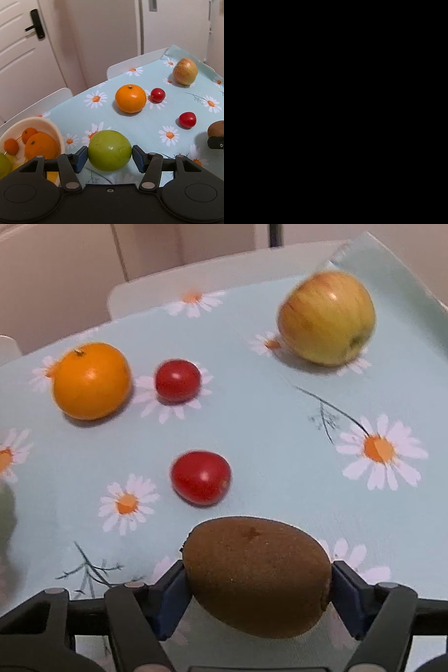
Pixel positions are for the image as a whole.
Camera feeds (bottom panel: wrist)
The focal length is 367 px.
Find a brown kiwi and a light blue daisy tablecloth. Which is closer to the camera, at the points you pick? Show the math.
Brown kiwi: pixel (257, 583), depth: about 11.7 cm
Light blue daisy tablecloth: pixel (425, 513), depth: about 20.0 cm
Comparison: 11.7 < 20.0
Answer: brown kiwi
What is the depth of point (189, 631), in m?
0.171
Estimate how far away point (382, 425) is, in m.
0.236
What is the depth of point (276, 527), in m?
0.132
